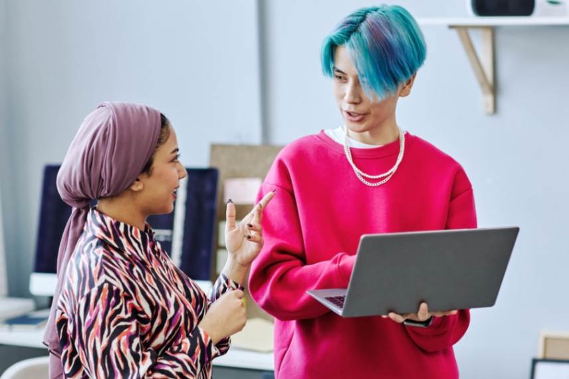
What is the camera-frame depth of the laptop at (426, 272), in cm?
292.9
